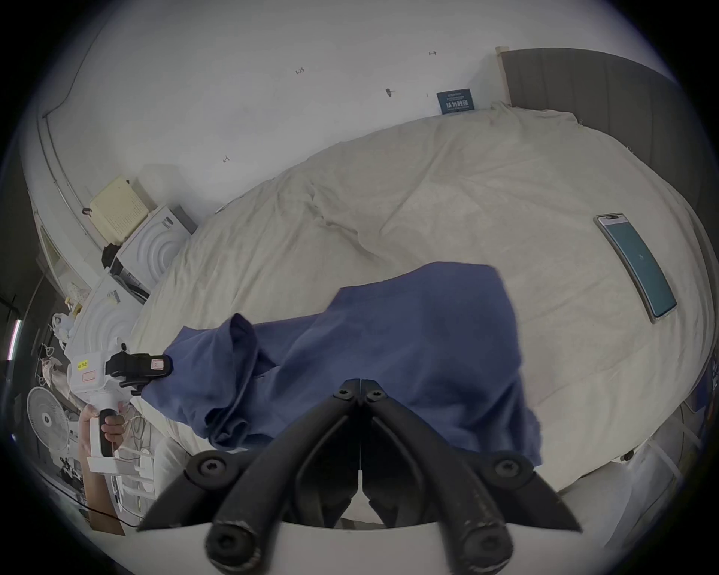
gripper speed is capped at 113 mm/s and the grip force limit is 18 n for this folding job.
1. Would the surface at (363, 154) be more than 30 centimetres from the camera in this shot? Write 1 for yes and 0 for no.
1
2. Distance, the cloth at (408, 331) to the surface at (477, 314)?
5 centimetres
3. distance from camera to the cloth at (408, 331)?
15 centimetres
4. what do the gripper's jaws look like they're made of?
black plastic or metal
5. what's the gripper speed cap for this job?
the gripper speed is capped at 113 mm/s.
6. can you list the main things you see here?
there's a bed with a pale sheet, some dark blue fabric, a phone, a fan, a small dark card or box by the wall, some white boxy items and a hand holding a gripper device.
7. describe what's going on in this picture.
a wide fisheye view looks down on a bed with a pale sheet, where a piece of dark blue fabric is laid out. a hand on the left holds a white and black device that's gripping one end of the fabric, while another black gripper sits at the bottom of the view. a phone lies on the right side of the bed, and there's some clutter off to the left.
